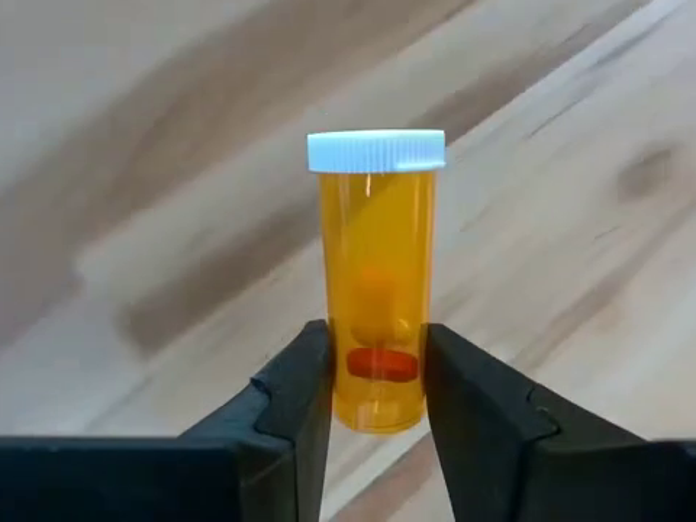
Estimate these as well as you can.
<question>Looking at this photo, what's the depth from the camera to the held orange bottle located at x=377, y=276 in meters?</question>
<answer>0.093 m</answer>
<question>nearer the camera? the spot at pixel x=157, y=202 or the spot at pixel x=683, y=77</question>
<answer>the spot at pixel x=157, y=202</answer>
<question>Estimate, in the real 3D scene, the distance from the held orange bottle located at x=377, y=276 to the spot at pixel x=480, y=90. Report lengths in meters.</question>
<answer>0.145 m</answer>
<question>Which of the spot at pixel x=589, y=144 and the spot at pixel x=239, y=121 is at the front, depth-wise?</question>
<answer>the spot at pixel x=239, y=121</answer>
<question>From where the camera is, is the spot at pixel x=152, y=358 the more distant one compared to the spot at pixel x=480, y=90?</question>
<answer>nope</answer>
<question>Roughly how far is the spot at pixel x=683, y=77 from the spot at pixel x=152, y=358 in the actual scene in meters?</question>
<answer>0.274 m</answer>
